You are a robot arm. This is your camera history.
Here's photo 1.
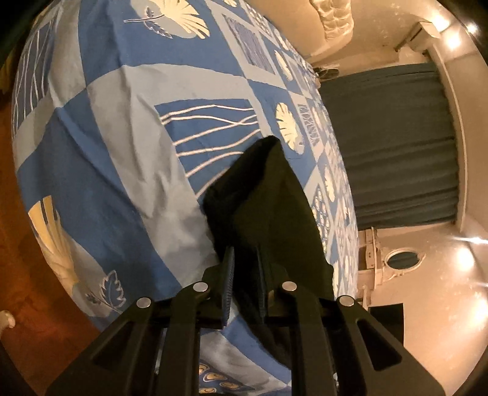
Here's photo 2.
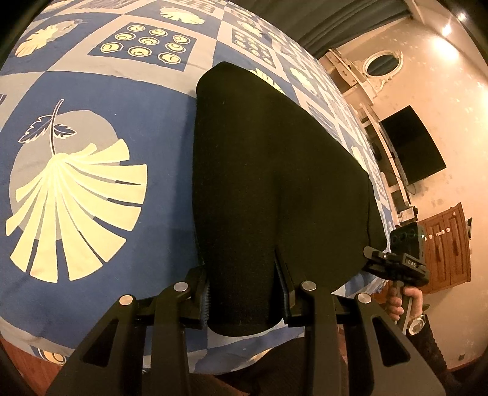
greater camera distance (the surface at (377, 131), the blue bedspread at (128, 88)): surface at (377, 131)
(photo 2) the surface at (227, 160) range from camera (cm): 11.4
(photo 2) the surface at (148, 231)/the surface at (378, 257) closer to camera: surface at (148, 231)
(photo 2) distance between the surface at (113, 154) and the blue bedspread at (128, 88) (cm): 8.2
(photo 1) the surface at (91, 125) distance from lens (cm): 7.8
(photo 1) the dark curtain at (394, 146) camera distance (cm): 205.8
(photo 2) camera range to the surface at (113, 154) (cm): 11.2
